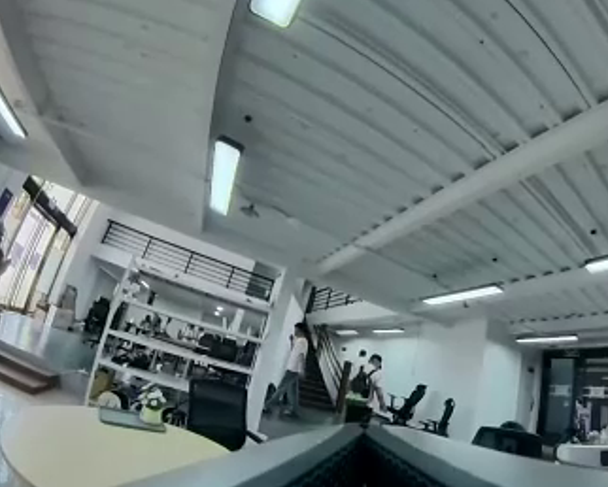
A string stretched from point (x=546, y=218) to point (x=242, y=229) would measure 12.5 feet.
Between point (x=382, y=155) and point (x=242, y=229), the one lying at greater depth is point (x=242, y=229).
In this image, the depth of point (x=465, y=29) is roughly 3.7 feet.
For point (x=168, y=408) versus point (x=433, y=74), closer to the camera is point (x=433, y=74).
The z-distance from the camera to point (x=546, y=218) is 6.4 feet.
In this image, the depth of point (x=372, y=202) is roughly 8.9 feet.
